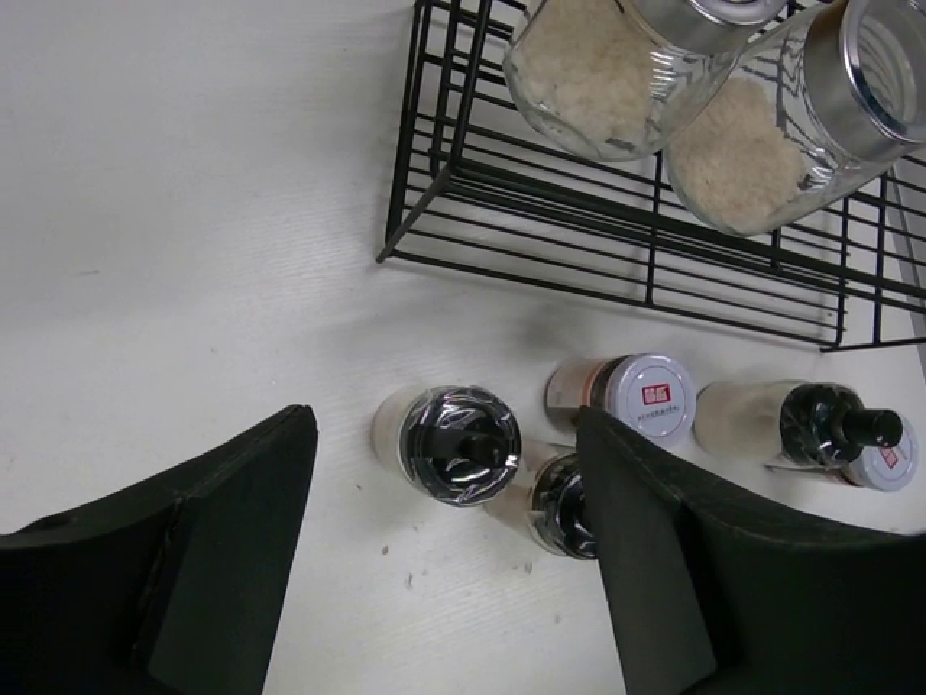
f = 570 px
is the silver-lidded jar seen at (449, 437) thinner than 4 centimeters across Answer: No.
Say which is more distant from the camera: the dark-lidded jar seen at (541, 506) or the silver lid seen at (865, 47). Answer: dark-lidded jar
